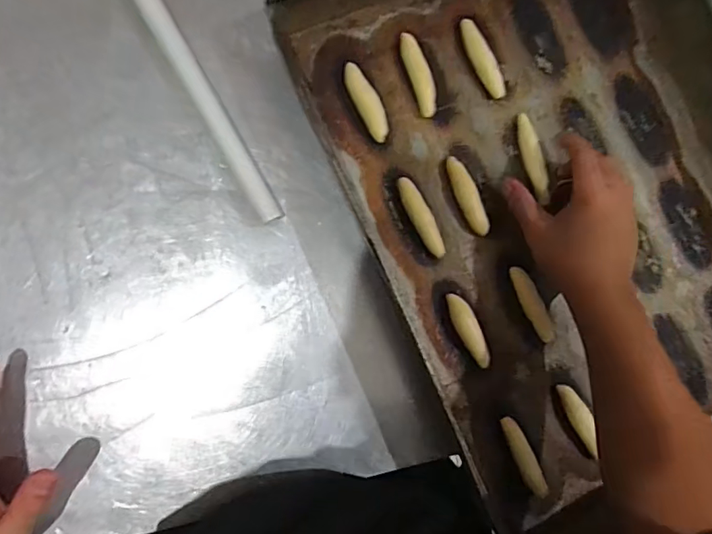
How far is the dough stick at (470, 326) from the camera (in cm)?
43.5
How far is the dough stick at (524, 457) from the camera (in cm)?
43.4
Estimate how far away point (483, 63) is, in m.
0.44
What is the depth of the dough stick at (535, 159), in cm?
44.2
